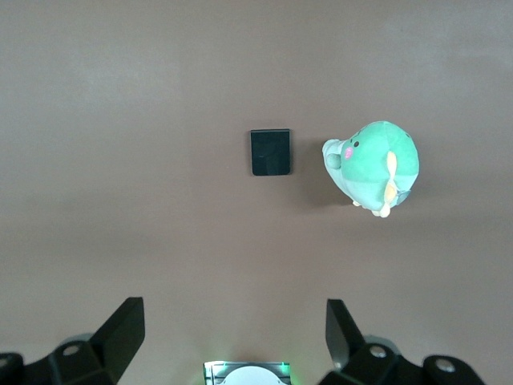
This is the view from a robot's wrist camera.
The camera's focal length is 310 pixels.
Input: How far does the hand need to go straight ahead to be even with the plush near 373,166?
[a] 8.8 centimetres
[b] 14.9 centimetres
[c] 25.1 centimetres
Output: [c]
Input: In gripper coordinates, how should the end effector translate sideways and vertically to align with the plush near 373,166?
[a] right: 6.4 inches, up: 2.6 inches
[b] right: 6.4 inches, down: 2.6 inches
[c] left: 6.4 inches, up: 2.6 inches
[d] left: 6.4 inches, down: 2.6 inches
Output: [a]
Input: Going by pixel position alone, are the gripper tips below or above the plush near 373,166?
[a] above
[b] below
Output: [b]
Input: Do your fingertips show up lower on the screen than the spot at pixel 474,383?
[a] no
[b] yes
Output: [a]
